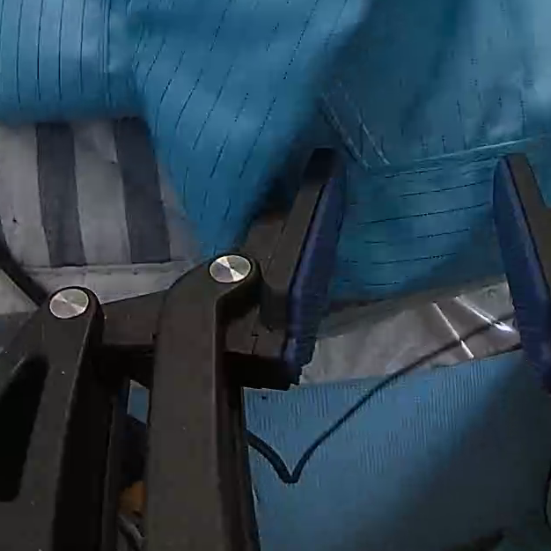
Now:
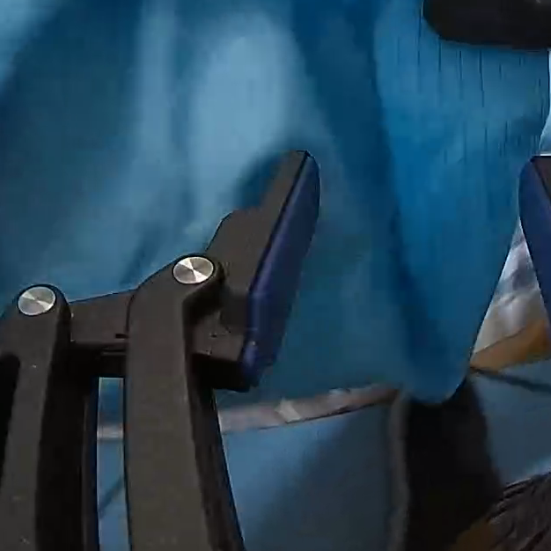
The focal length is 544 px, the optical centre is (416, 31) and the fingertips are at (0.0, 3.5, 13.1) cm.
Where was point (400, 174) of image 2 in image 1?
out of view
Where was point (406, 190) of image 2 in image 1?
out of view
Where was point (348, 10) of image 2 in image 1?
out of view
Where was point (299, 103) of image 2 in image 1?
out of view
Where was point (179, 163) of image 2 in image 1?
[514, 41]
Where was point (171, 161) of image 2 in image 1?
[507, 41]
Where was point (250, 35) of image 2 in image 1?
out of view
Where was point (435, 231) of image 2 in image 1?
out of view
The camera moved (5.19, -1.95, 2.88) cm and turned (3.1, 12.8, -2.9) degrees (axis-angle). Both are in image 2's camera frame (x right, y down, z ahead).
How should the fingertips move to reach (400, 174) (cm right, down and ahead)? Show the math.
Same point in image 1: out of view, so can't triangulate
Depth by eye: about 14.3 cm
Right of the camera: about -0.5 cm
Down from the camera: about 3.9 cm
From the fingertips = (right, down, depth) - fingertips = (-0.5, 3.9, 14.3) - (0.0, 3.5, 13.1) = (-0.5, 0.4, 1.2) cm
Between the fingers? maybe
